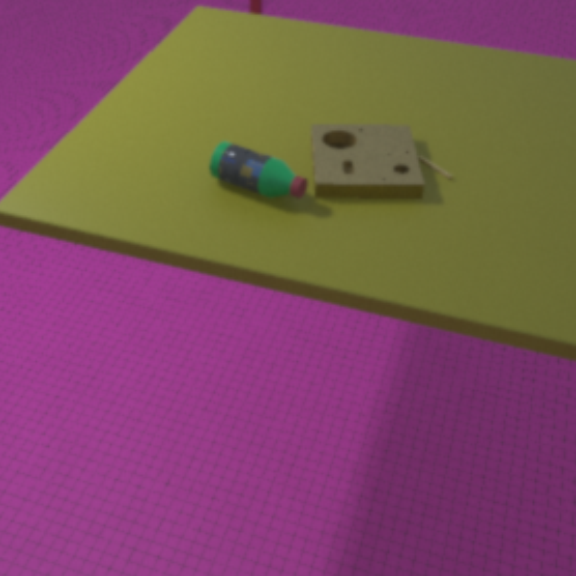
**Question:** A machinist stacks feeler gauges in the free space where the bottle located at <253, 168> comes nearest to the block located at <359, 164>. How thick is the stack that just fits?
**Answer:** About 1.2 centimetres.

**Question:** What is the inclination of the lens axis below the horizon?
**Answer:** About 42°.

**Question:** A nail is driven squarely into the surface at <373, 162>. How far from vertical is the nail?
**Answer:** About 0°.

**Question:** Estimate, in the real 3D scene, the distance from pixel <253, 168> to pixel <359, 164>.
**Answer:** About 16.5 centimetres.

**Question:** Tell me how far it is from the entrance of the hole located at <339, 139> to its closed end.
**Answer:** About 2.4 centimetres.

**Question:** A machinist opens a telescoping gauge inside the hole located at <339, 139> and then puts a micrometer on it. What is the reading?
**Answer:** About 5.5 centimetres.

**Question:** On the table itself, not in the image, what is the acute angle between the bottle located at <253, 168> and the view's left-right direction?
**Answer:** About 30°.

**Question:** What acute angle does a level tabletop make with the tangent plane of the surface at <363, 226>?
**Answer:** About 0°.

